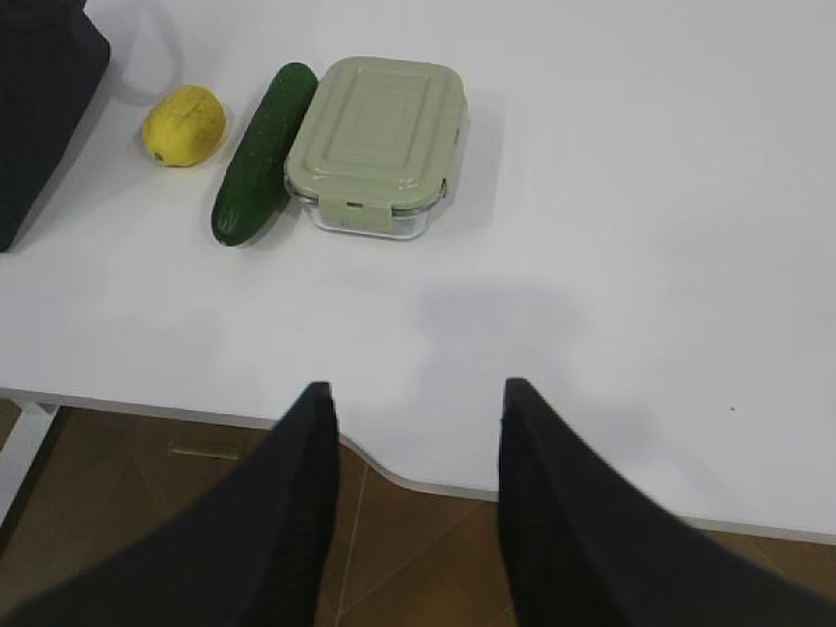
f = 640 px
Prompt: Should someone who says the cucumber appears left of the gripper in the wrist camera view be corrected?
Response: no

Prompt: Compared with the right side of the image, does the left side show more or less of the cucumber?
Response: more

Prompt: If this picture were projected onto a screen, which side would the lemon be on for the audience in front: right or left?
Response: left

